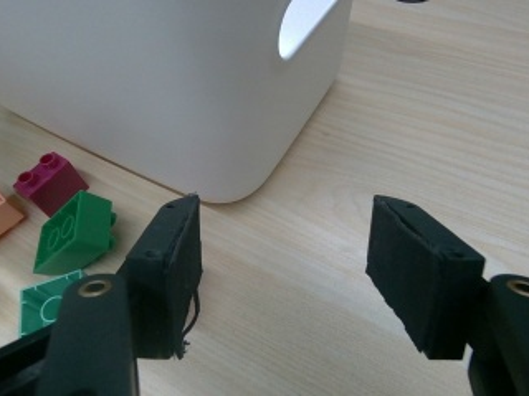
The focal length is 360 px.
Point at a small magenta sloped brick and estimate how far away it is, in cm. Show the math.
Location: (48, 185)
Opposite edges: (30, 198), (72, 166)
Size in the image = sqrt((72 - 30)^2 + (198 - 166)^2) = 53 px
Actual size: about 3.0 cm
Depth = focal length * actual size / size in the image = 360 * 3.0 / 53 = 20.4 cm
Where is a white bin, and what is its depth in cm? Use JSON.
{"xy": [181, 84], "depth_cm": 14.2}
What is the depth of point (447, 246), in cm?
7.1
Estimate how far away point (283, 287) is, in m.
0.195
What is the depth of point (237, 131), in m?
0.168
